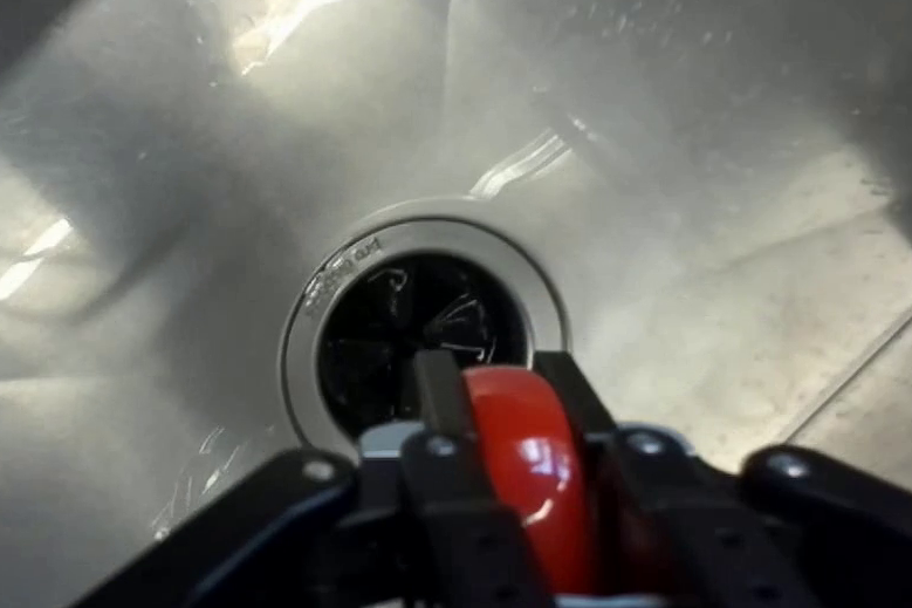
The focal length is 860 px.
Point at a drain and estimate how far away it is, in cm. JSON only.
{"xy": [430, 285], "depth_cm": 34.6}
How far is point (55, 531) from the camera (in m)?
0.33
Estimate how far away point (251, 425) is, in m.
0.33
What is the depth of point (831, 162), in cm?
35.9
